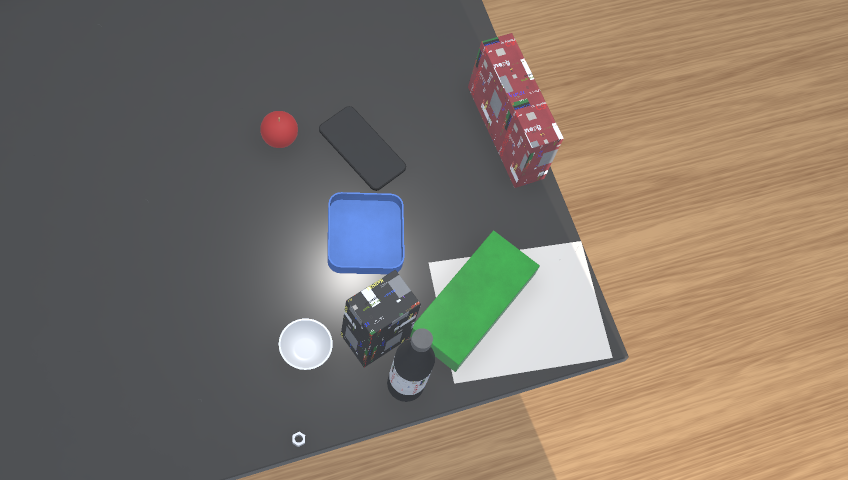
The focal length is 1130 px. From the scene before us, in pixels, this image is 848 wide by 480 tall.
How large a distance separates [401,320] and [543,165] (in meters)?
0.410

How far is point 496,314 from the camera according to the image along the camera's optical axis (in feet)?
5.983

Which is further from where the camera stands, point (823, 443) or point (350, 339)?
point (823, 443)

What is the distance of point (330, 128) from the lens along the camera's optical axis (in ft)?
6.431

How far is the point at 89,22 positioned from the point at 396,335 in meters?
0.803

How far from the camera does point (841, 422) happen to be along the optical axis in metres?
2.556

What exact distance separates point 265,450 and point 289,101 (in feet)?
2.030

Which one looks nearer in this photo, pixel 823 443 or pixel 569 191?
pixel 823 443

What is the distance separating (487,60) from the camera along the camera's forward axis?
1899 millimetres

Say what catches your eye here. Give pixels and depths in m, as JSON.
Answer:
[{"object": "bowl", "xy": [305, 344], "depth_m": 1.806}, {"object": "bottle", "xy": [411, 366], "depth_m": 1.648}]

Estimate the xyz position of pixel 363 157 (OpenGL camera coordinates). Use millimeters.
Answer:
(-104, 142, -1946)

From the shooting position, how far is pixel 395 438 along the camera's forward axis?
2.421 m

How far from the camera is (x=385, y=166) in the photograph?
1944 millimetres

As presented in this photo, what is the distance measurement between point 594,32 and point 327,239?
1292 millimetres

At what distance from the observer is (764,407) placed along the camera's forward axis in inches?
100.34

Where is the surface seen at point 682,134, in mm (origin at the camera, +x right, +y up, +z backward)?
(645, 263, -2809)

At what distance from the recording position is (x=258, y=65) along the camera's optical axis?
2002 mm

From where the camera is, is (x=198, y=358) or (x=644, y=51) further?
(x=644, y=51)
